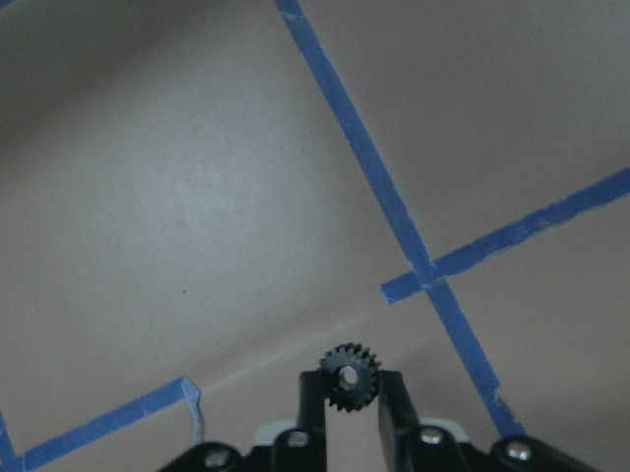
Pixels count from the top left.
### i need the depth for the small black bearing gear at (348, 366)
Somewhere near 15.6 cm.

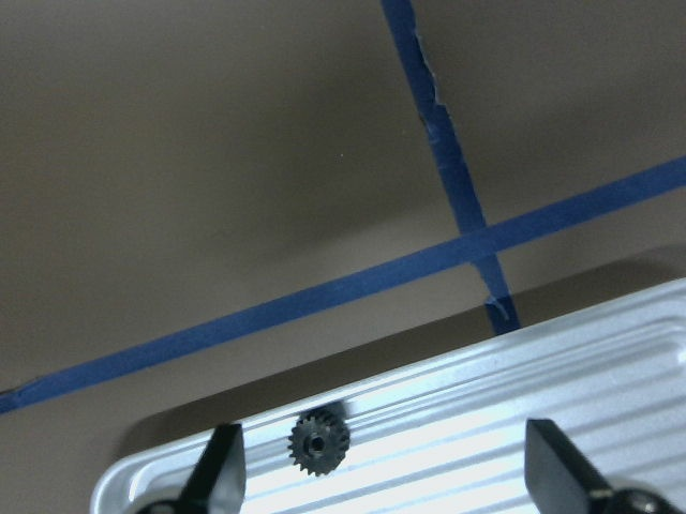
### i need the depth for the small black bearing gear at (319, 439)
Somewhere near 18.4 cm.

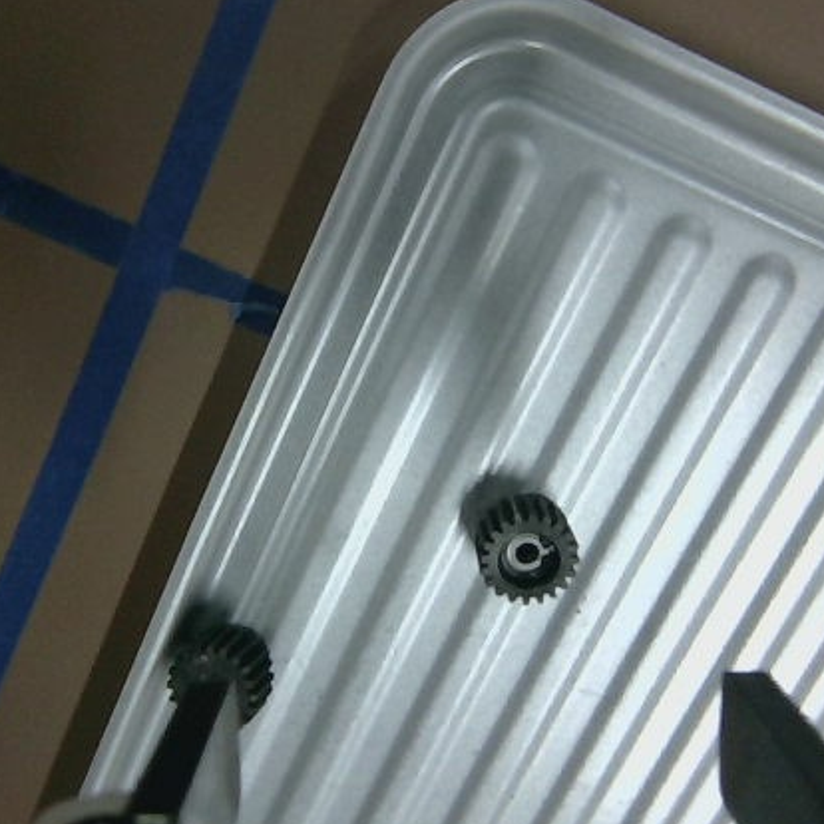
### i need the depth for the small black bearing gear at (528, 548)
Somewhere near 19.8 cm.

